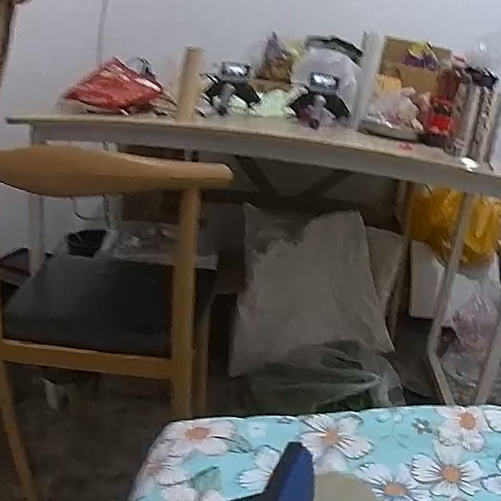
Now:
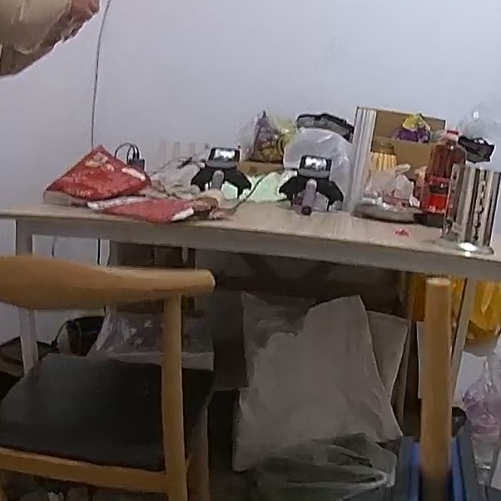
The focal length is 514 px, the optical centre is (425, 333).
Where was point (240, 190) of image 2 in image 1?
[249, 104]
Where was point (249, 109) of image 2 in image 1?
[258, 32]
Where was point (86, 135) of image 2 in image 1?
[94, 55]
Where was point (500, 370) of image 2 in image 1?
[491, 292]
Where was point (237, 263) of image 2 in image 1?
[241, 178]
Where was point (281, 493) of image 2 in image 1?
[275, 395]
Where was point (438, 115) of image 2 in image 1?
[445, 45]
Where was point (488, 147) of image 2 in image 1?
[492, 79]
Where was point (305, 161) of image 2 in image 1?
[314, 78]
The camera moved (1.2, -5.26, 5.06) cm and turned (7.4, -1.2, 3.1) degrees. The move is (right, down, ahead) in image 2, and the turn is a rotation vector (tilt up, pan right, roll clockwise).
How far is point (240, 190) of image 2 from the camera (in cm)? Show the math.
Match in image 1: (249, 104)
Lens distortion: too large to triangulate
Estimated depth ≈ 133.1 cm
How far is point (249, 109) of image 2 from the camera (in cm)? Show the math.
Match in image 1: (258, 32)
Lens distortion: too large to triangulate
Estimated depth ≈ 191.1 cm
